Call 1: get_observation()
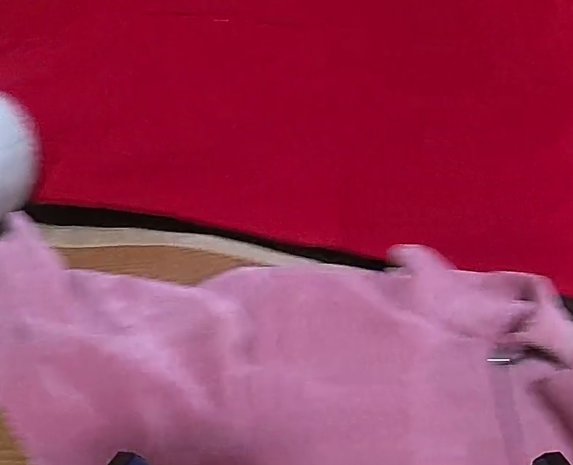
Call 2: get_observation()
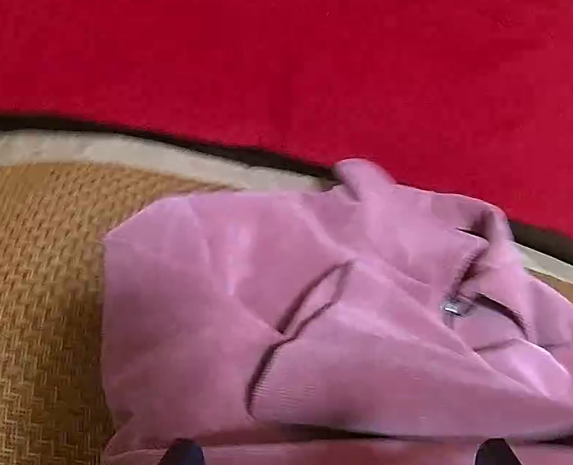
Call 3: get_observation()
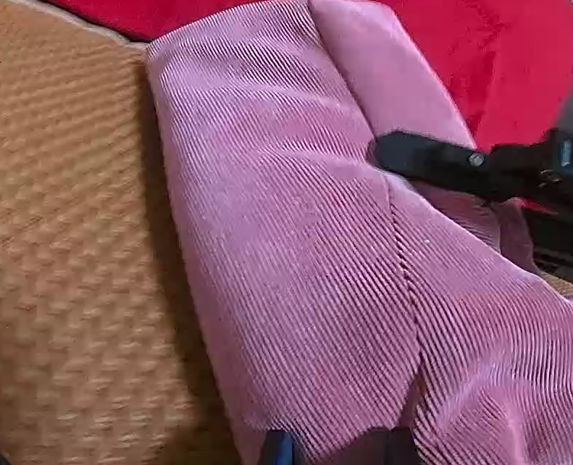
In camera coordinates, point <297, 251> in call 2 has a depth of 279 millimetres.
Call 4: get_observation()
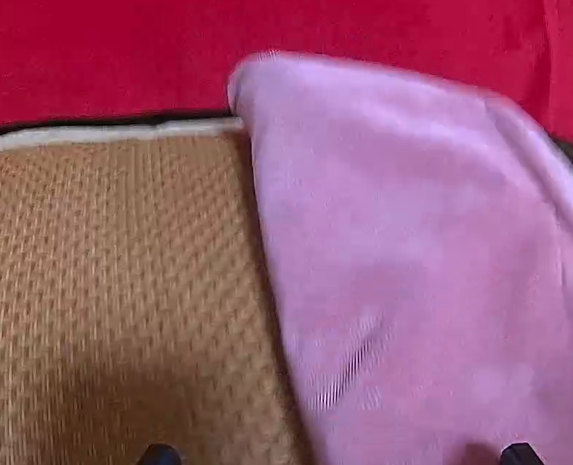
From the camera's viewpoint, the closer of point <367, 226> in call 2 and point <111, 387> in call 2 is point <111, 387> in call 2.
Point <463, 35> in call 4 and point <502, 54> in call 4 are 64 millimetres apart.
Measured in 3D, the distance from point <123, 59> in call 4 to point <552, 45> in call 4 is 527 millimetres.
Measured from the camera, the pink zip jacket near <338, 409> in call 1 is 258 millimetres away.
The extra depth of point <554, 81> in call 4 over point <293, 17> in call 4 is 112 millimetres.
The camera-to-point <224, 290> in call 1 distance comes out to 329 millimetres.
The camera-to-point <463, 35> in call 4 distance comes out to 453 millimetres.
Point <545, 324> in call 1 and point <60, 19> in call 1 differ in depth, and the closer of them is point <545, 324> in call 1.
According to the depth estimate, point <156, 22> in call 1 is 539 millimetres from the camera.
